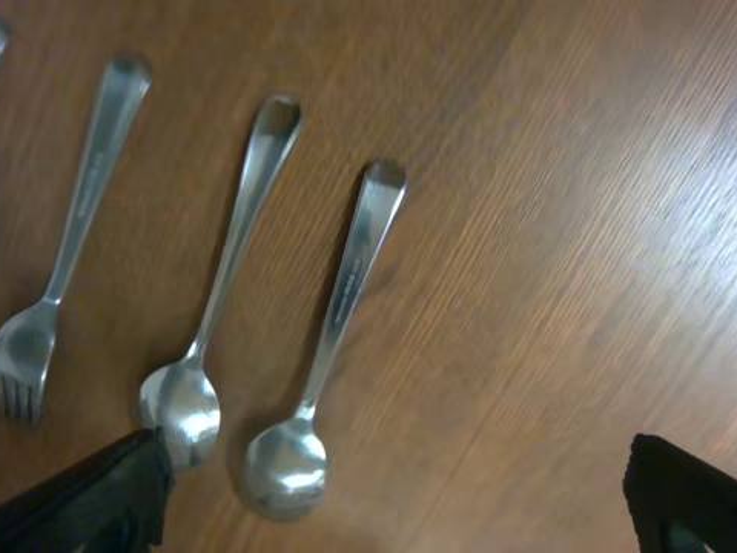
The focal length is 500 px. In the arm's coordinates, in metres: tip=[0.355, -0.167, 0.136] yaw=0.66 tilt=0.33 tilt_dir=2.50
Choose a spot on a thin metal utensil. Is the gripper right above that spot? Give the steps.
Thin metal utensil: at (26, 335)
Going straight down, the gripper lands at: (422, 316)
Gap right in the picture ≈ -0.190 m
Gap up in the picture ≈ -0.010 m
Picture right, in the arm's axes = (cos(yaw), sin(yaw)) = (cos(0.66), sin(0.66)) = (0.790, 0.613)
Picture up, in the arm's axes = (-sin(yaw), cos(yaw)) = (-0.613, 0.790)
Move = gap right × picture right + gap up × picture up = -0.190 × (0.790, 0.613) + (-0.010) × (-0.613, 0.790) = (-0.144, -0.124) m
Goal = tip + move = (0.355, -0.167) + (-0.144, -0.124) = (0.211, -0.291) m
Distance to move = √((-0.144)² + (-0.124)²) = 0.190 m
Lined up (within 0.02 m)? 0.190 ≥ 0.02, so no
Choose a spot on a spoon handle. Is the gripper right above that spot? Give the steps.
Spoon handle: at (386, 182)
Going straight down, the gripper lands at: (422, 316)
Gap right in the picture ≈ -0.016 m
Gap up in the picture ≈ 0.061 m
Picture right, in the arm's axes = (cos(yaw), sin(yaw)) = (cos(0.66), sin(0.66)) = (0.790, 0.613)
Picture up, in the arm's axes = (-sin(yaw), cos(yaw)) = (-0.613, 0.790)
Move = gap right × picture right + gap up × picture up = -0.016 × (0.790, 0.613) + 0.061 × (-0.613, 0.790) = (-0.050, 0.038) m
Goal = tip + move = (0.355, -0.167) + (-0.050, 0.038) = (0.305, -0.129) m
Distance to move = √((-0.050)² + 0.038²) = 0.063 m
Lined up (within 0.02 m)? 0.063 ≥ 0.02, so no
